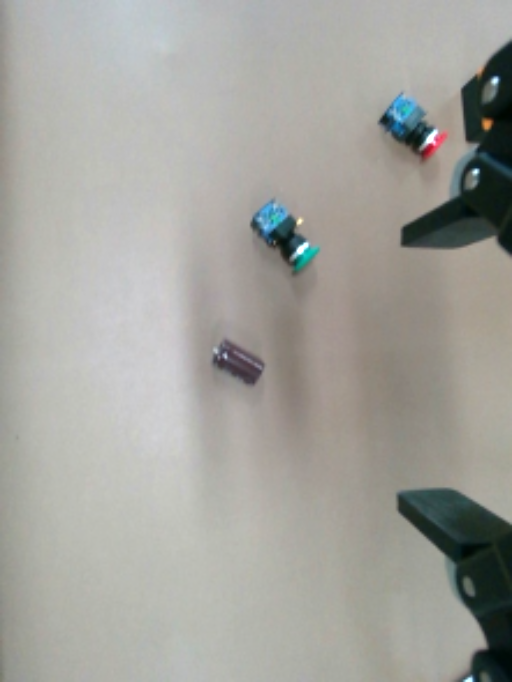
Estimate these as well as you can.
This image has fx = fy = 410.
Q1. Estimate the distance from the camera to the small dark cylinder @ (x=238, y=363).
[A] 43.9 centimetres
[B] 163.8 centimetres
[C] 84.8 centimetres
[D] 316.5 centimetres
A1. [A] 43.9 centimetres

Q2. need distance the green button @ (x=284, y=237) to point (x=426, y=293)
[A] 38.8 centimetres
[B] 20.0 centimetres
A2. [B] 20.0 centimetres

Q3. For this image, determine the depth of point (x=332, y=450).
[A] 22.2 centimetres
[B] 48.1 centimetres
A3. [B] 48.1 centimetres

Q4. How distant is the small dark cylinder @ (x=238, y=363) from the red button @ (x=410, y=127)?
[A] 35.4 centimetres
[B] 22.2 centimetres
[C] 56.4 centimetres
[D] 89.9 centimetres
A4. [A] 35.4 centimetres

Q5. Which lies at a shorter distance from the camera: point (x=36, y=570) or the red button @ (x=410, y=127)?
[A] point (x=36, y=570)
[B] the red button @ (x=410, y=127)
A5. [A] point (x=36, y=570)

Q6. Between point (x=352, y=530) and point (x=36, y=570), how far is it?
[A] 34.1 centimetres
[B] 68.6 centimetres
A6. [A] 34.1 centimetres

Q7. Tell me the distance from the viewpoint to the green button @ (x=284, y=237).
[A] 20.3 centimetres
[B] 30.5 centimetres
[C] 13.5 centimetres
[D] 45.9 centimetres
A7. [D] 45.9 centimetres

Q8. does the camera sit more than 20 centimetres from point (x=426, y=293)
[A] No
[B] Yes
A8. [B] Yes

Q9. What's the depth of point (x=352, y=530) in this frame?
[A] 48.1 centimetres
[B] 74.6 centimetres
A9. [A] 48.1 centimetres

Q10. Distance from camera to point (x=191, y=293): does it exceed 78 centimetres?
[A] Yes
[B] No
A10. [B] No

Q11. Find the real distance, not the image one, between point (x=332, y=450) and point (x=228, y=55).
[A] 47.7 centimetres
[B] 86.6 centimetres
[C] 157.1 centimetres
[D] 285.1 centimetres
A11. [A] 47.7 centimetres

